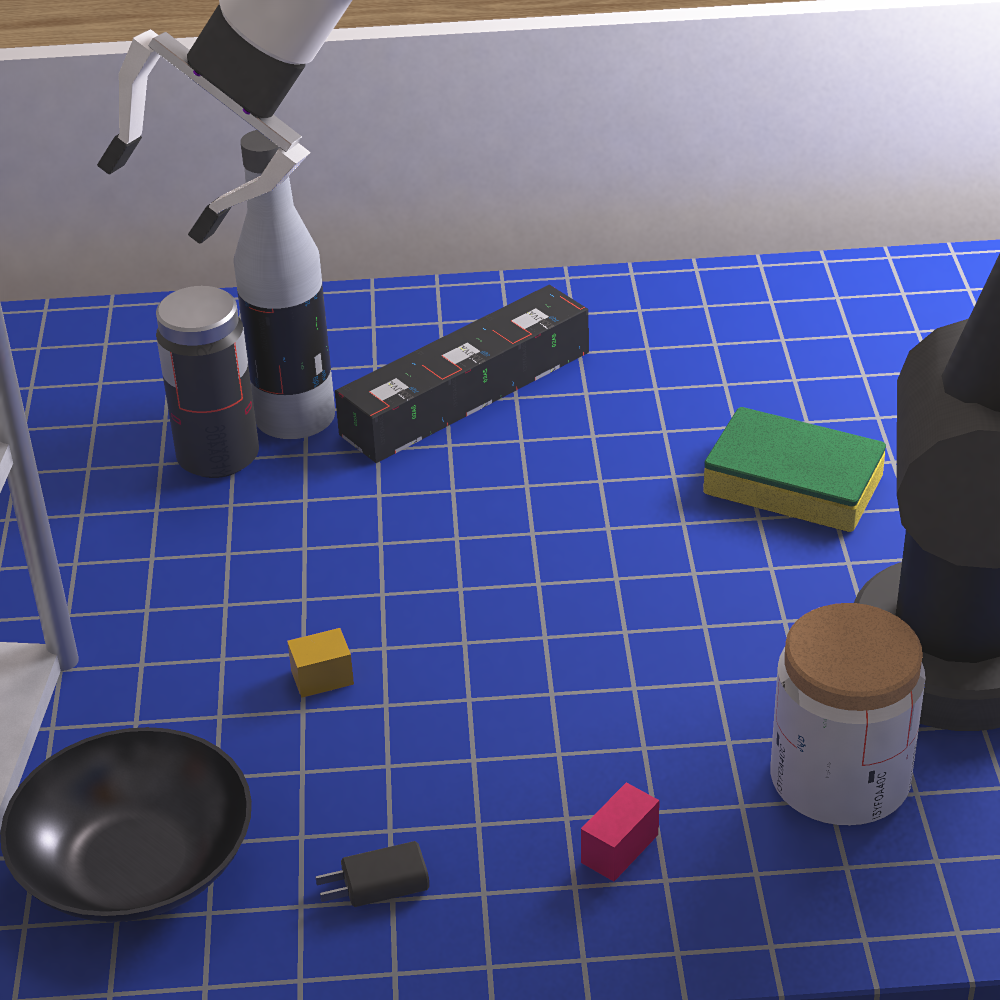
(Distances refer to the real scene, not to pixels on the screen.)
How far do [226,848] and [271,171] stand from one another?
1.267 feet

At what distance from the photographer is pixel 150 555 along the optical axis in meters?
1.43

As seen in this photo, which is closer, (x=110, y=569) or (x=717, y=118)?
(x=110, y=569)

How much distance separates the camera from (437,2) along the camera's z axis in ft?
11.92

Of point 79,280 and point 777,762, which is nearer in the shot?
point 777,762

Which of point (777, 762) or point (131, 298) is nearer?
point (777, 762)

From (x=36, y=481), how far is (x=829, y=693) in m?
0.48

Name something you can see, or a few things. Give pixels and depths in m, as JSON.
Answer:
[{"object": "sponge", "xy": [794, 468], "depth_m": 1.438}, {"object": "bowl", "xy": [126, 823], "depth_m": 1.240}]

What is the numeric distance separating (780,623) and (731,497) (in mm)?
126

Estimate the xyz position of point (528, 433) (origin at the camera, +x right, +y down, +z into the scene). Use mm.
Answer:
(21, -48, 1526)

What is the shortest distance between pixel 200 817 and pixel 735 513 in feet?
1.44

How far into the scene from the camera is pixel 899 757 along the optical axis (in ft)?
3.92

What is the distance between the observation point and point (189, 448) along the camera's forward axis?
1477 mm

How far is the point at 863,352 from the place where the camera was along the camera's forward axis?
159.1 centimetres

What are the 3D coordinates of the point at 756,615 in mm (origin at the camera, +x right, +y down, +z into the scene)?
(168, 75, 1368)

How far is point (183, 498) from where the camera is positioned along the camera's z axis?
148.0 cm

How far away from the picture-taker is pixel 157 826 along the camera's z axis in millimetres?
1237

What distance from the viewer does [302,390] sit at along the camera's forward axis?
150.4 centimetres
